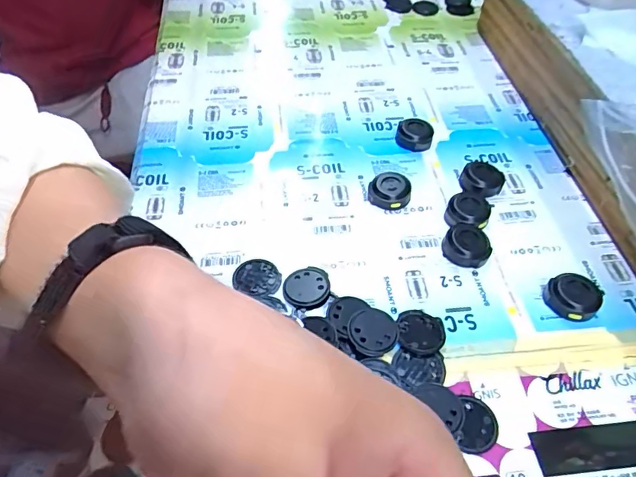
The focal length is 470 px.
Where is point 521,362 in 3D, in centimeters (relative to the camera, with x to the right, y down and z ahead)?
(11.7, 7.1, 27.2)

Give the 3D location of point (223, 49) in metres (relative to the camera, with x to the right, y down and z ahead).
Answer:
(-0.099, -0.198, 0.494)

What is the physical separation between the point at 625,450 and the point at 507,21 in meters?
0.375

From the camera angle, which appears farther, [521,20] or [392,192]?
[521,20]

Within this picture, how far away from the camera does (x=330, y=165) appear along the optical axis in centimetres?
37.8

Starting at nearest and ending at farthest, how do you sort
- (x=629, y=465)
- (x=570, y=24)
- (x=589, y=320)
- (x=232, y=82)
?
(x=629, y=465), (x=589, y=320), (x=570, y=24), (x=232, y=82)

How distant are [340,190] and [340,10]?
0.297m

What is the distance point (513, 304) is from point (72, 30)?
2.549 ft

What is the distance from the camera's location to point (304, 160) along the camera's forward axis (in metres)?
0.381

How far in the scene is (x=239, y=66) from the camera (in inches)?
18.25

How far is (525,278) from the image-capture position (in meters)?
0.311

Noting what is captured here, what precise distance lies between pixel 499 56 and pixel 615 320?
29.5cm

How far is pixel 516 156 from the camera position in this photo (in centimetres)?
38.7

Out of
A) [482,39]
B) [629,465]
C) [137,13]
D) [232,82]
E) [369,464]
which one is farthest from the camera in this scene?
[137,13]

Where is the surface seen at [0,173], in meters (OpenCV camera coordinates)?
(-0.134, -0.027, 0.200)

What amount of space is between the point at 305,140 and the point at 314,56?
0.442ft

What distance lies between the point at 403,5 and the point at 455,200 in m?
0.318

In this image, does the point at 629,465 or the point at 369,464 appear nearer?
the point at 369,464

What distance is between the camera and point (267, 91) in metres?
0.444

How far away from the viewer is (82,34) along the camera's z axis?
0.741 m

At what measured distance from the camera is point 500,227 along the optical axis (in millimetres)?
335

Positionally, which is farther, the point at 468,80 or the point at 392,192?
the point at 468,80

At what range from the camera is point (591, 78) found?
1.133ft
